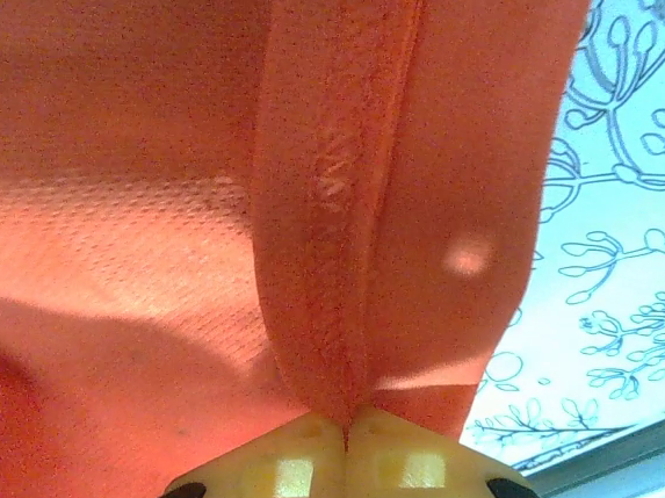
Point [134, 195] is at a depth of three inches.
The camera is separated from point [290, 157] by three inches.
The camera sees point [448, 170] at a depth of three inches.
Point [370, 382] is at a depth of four inches.
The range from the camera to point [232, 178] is three inches.
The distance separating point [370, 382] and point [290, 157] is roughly two inches.
